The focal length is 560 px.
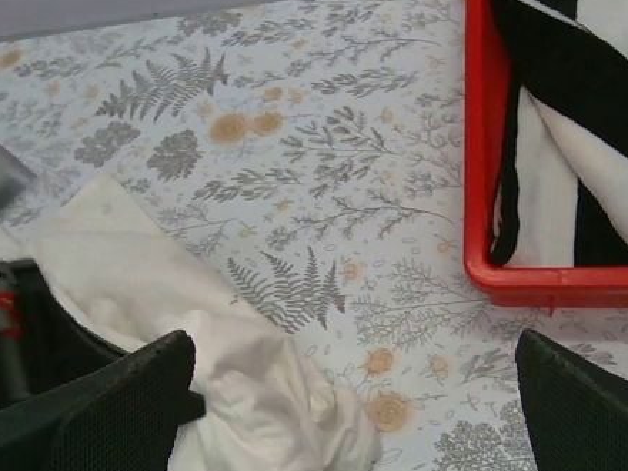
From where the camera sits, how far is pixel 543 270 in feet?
1.101

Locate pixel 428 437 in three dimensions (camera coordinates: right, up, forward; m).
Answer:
(0.080, -0.141, 0.380)

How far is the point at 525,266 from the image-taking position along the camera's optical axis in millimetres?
390

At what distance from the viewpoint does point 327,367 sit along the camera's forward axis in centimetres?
42.6

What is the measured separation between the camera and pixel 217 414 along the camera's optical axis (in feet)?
1.070

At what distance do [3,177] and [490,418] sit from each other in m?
0.320

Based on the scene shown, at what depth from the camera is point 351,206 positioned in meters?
0.492

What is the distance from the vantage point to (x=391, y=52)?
1.871 ft

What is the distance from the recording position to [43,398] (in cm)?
9.7

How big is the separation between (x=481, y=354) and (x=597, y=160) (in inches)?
6.58

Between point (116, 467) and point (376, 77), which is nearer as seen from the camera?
point (116, 467)

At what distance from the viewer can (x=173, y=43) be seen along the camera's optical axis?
669 mm

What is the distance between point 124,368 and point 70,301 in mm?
444

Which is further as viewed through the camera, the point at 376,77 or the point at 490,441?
the point at 376,77

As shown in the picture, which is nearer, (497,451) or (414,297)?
(497,451)

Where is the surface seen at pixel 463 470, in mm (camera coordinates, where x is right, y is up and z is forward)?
(101, -159, 363)

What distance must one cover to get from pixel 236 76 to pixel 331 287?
10.96 inches

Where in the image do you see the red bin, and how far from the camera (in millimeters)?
(614, 286), 320 millimeters
